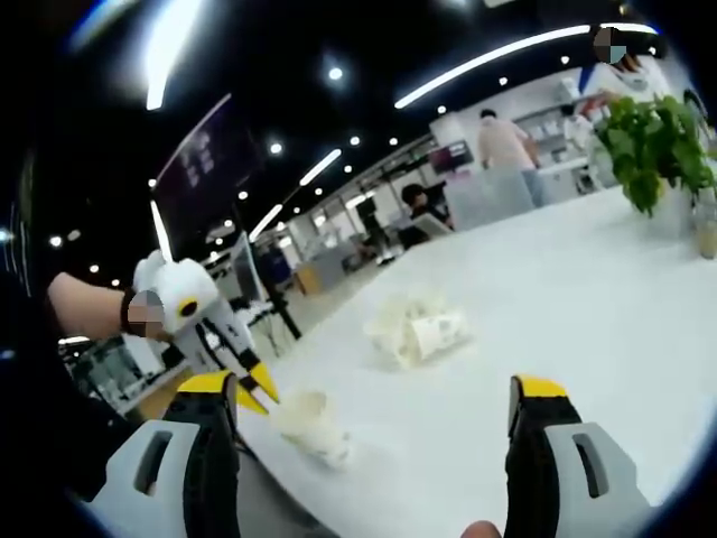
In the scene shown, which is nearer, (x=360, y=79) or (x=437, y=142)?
(x=360, y=79)

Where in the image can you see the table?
(583, 291)

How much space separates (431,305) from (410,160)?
5.75m

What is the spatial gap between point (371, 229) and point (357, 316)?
4.76m

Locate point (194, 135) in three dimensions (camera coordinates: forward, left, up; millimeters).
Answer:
(562, 628, 492)

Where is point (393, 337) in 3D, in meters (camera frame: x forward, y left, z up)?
(0.361, -0.036, -0.101)

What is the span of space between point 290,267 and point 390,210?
276.8cm

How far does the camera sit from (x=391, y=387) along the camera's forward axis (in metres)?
0.34

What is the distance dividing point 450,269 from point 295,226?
5.30 m

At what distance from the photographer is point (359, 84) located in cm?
272.2

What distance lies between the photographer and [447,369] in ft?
1.05

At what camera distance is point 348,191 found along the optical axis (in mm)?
5473

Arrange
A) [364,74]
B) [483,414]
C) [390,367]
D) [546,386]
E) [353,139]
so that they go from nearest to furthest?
1. [546,386]
2. [483,414]
3. [390,367]
4. [364,74]
5. [353,139]

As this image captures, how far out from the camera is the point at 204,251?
493.7 centimetres

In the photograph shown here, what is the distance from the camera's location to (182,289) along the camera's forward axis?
16.6cm

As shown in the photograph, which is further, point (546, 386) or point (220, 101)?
point (220, 101)

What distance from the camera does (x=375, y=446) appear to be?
0.24 meters

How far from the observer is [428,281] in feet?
2.35
